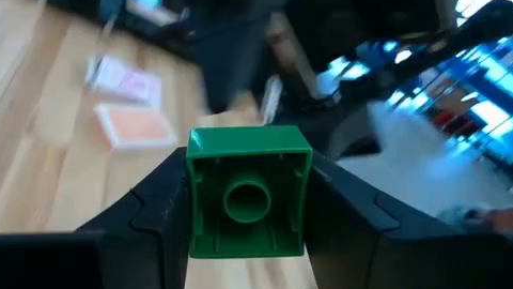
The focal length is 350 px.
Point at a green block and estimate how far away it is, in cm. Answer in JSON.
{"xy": [249, 162], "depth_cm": 9.5}
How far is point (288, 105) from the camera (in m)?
0.220
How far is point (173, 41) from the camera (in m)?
0.654
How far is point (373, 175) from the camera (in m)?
2.905
